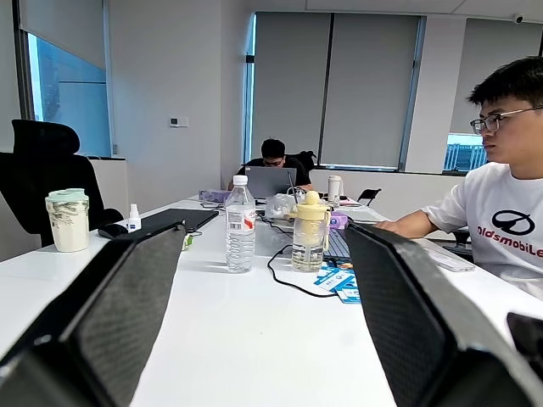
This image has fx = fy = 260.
Longest side of the patterned cup at (66, 219) — how long? [millimetres] Leave out the unit. -> 167
How far apart, point to point, are the patterned cup at (66, 219) and the yellow-lidded bottle at (307, 232)? [millimetres] Leave out the unit. -> 623
